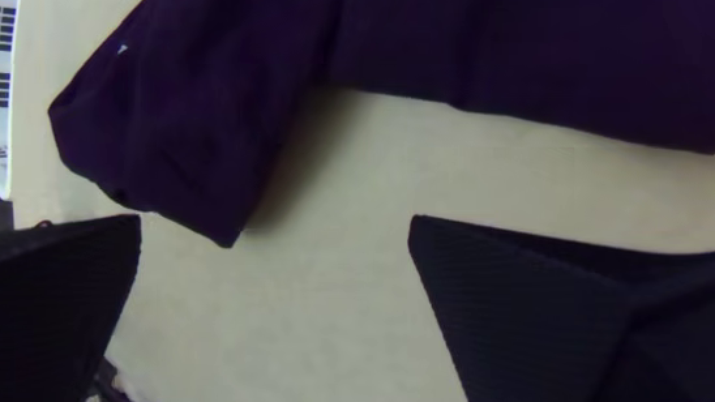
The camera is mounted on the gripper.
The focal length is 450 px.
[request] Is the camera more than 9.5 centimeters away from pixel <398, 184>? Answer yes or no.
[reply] Yes.
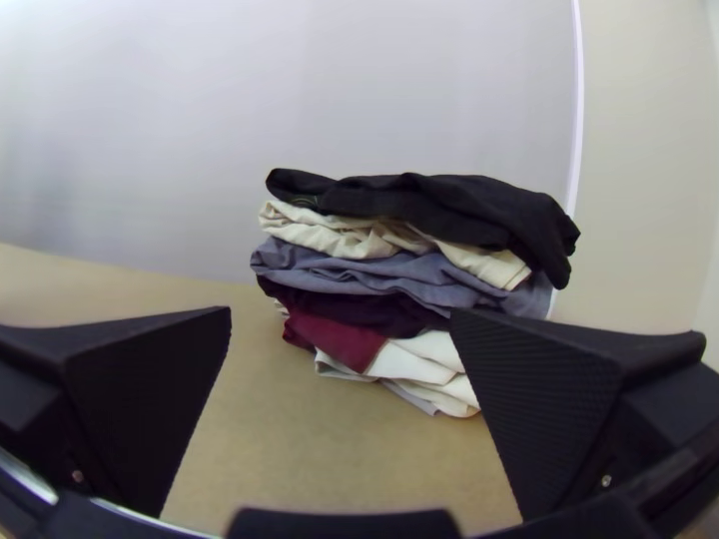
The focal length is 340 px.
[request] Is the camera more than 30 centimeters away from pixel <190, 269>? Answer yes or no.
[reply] Yes.
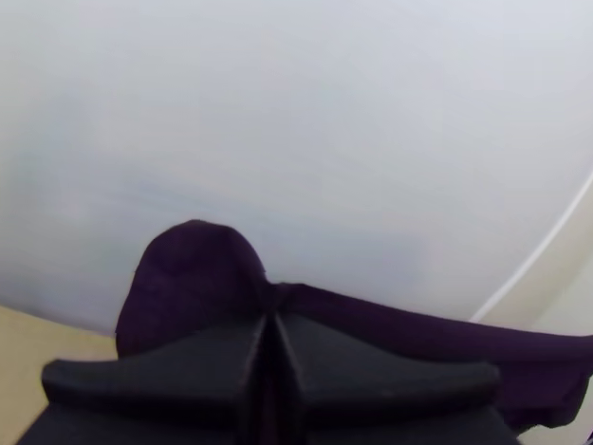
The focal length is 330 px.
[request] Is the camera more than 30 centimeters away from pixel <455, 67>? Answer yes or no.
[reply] Yes.
